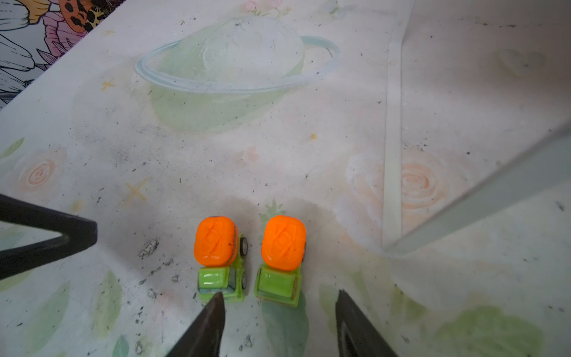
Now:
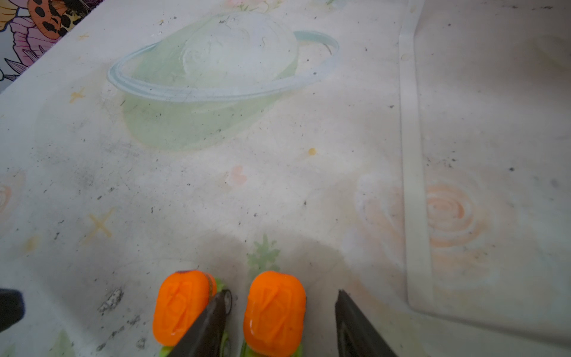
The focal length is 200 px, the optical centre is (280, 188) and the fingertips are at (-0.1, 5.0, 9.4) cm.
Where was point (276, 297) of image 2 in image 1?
[285, 229]
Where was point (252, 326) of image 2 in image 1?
[267, 248]
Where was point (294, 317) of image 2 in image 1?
[297, 242]
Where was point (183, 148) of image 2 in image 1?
[205, 131]
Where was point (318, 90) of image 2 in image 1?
[320, 87]
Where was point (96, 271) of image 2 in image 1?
[135, 227]
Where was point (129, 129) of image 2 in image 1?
[157, 115]
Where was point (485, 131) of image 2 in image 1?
[451, 123]
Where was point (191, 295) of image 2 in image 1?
[222, 231]
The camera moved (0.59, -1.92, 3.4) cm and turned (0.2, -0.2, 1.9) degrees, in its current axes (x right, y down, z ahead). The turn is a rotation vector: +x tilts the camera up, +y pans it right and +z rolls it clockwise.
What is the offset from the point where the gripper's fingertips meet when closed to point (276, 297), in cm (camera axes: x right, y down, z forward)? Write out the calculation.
Match in image 1: (285, 229)
Lens distortion: small
Corrected for the turn = (285, 229) rotated by (-0.2, 0.2, -1.9) degrees = (287, 230)
Shift in y = 230 - 297 = -67 px
Pixels from centre = 230 - 188 = 42 px
Depth = (focal length · move down - pixels from centre · move ahead) / shift = (200 · (-1.92) - 42 · 3.4) / (-67) = (-384 - 142.8) / (-67) = -526.8 / (-67) = 7.9 cm
Right of the camera ≈ -0.1 cm
Down from the camera ≈ 4.0 cm
From the fingertips = (right, down, depth) - fingertips = (-0.1, 4.0, 7.9) - (-0.1, 5.0, 9.4) = (0.0, -1.0, -1.5) cm
Between the fingers? maybe
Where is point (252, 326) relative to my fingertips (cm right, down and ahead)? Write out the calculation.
Match in image 1: (267, 248)
Lens distortion: small
Corrected for the turn = (267, 248) rotated by (-0.2, 0.2, -1.9) degrees = (270, 249)
Shift in y = 249 - 326 = -77 px
Pixels from centre = 249 - 188 = 61 px
Depth = (focal length · move down - pixels from centre · move ahead) / shift = (200 · (-1.92) - 61 · 3.4) / (-77) = (-384 - 207.4) / (-77) = -591.4 / (-77) = 7.7 cm
Right of the camera ≈ -1.1 cm
Down from the camera ≈ 4.9 cm
From the fingertips = (right, down, depth) - fingertips = (-1.1, 4.9, 7.7) - (-0.1, 5.0, 9.4) = (-1.0, -0.1, -1.7) cm
Between the fingers? yes
